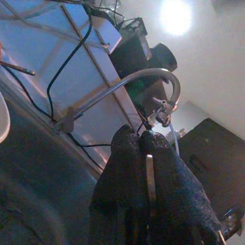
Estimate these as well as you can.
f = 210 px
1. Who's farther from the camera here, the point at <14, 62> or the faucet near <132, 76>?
The faucet near <132, 76> is further away.
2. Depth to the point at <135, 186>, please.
Close to 6.2 cm.
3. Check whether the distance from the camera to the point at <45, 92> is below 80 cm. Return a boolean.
true
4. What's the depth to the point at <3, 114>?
16.2 cm, roughly.
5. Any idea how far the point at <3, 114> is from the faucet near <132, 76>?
roughly 43.5 cm
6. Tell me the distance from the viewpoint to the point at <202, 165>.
It's about 66.8 cm away.
